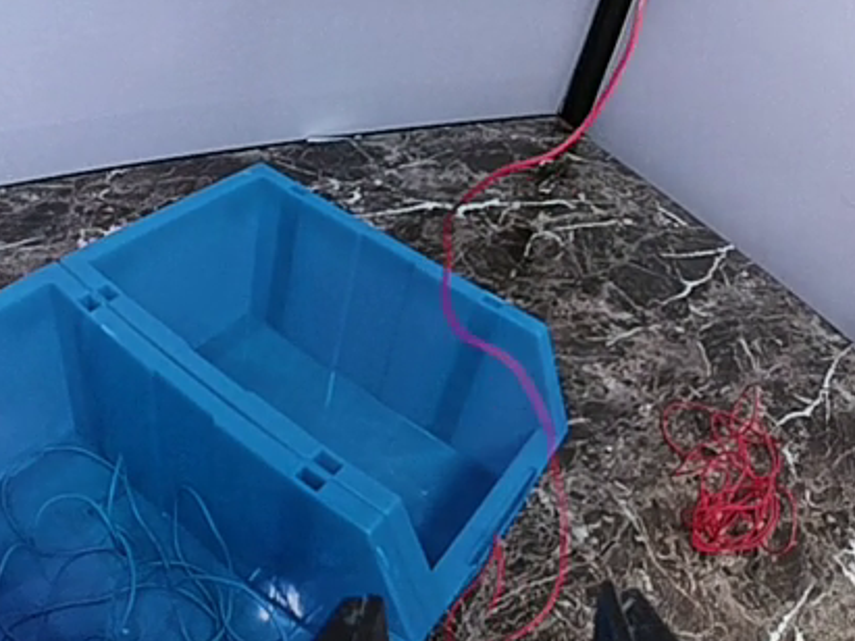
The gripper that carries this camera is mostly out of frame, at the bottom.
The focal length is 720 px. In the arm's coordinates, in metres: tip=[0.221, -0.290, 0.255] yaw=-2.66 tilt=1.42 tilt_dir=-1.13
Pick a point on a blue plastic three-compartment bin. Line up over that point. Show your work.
Blue plastic three-compartment bin: pixel (223, 425)
Where the gripper would land: below the picture
Error right in the picture ~ -0.071 m
Error up in the picture ~ 0.136 m
Picture right, in the arm's axes = (cos(yaw), sin(yaw)) = (cos(-2.66), sin(-2.66)) = (-0.886, -0.463)
Picture up, in the arm's axes = (-sin(yaw), cos(yaw)) = (0.463, -0.886)
Move = error right * picture right + error up * picture up = -0.071 * (-0.886, -0.463) + 0.136 * (0.463, -0.886) = (0.126, -0.088) m
New position = tip + move = (0.221, -0.290) + (0.126, -0.088) = (0.347, -0.378) m
Length of the move = sqrt(0.126**2 + (-0.088)**2) = 0.154 m
Lined up to begin with (within 0.02 m)? 0.154 >= 0.02, so no
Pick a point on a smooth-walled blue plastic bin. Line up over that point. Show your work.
Smooth-walled blue plastic bin: pixel (273, 294)
Where the gripper would land: below the picture
Error right in the picture ~ -0.085 m
Error up in the picture ~ 0.315 m
Picture right, in the arm's axes = (cos(yaw), sin(yaw)) = (cos(-2.66), sin(-2.66)) = (-0.886, -0.463)
Picture up, in the arm's axes = (-sin(yaw), cos(yaw)) = (0.463, -0.886)
Move = error right * picture right + error up * picture up = -0.085 * (-0.886, -0.463) + 0.315 * (0.463, -0.886) = (0.221, -0.240) m
New position = tip + move = (0.221, -0.290) + (0.221, -0.240) = (0.442, -0.530) m
Length of the move = sqrt(0.221**2 + (-0.240)**2) = 0.326 m
Lined up to begin with (within 0.02 m)? 0.326 >= 0.02, so no
